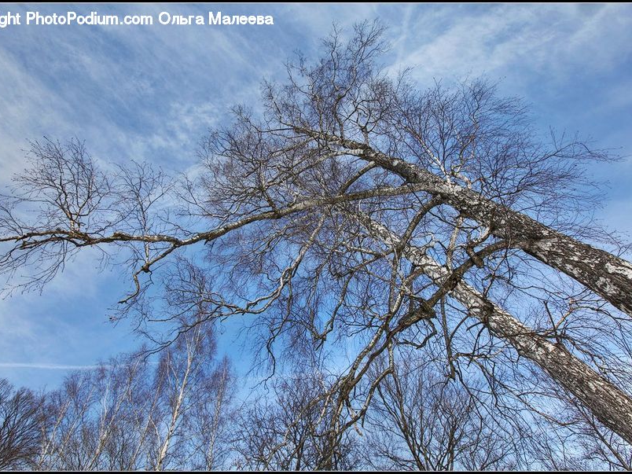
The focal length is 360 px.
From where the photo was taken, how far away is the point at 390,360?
3.59 metres

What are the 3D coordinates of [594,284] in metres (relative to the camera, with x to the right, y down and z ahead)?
(2.48, 0.42, 3.30)

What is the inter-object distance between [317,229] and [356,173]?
1.91m

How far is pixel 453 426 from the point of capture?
7.28 meters

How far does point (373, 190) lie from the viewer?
174 inches

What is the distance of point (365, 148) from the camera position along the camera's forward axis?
595 centimetres

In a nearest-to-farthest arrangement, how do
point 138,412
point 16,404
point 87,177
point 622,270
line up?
point 622,270 < point 87,177 < point 138,412 < point 16,404

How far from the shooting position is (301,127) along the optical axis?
5.75 meters

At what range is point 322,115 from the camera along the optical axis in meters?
5.71

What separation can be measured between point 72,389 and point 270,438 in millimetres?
16217

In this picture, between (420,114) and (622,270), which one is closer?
(622,270)

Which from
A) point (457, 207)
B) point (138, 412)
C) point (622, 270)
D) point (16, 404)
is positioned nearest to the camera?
point (622, 270)

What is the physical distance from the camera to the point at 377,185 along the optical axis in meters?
4.24

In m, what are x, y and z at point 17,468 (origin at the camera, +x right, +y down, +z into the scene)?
(-12.30, 9.50, 14.66)

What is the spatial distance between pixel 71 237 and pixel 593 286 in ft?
17.2

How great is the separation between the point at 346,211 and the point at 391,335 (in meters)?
1.21

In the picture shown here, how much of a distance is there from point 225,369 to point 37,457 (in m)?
9.67

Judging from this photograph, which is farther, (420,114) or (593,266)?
(420,114)

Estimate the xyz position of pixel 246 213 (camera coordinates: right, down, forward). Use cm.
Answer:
(-100, -34, 516)

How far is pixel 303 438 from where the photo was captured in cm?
286

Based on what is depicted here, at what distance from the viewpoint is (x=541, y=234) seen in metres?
3.69

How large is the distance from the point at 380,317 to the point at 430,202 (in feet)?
7.10

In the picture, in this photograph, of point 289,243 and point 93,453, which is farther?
point 93,453
